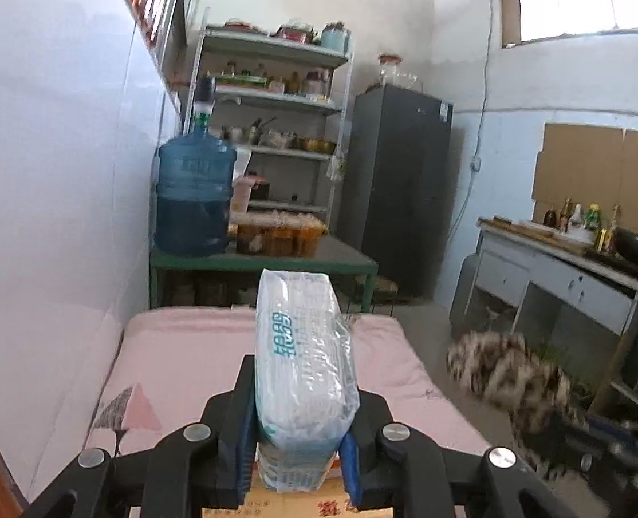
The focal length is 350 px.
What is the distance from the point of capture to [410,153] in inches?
87.40

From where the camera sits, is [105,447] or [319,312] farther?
[105,447]

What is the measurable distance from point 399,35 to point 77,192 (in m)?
2.962

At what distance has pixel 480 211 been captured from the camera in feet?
7.290

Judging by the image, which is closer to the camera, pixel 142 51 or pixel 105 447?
pixel 105 447

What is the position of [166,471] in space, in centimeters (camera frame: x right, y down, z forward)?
(-3.2, 4.5, 5.9)

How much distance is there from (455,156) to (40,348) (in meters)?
2.683

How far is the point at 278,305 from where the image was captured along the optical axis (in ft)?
0.323

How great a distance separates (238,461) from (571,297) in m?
1.391

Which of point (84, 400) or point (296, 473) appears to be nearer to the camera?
point (296, 473)

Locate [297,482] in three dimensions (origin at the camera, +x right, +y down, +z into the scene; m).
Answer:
(-0.007, 0.078, 0.105)

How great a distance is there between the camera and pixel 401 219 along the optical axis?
7.690 ft

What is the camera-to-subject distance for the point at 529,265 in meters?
1.274

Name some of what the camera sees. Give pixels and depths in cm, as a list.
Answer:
- dark fridge [396, 183]: 225.5 cm
- grey counter [559, 275]: 112.2 cm
- plastic-wrapped tissue pack [298, 372]: 8.3 cm
- white wall [33, 194]: 22.4 cm
- pink-covered bed [199, 349]: 55.4 cm

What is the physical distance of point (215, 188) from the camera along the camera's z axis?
3.663 feet

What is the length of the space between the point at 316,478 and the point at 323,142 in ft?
7.438

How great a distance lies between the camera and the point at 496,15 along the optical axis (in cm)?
188.3

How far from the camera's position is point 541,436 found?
11.2cm
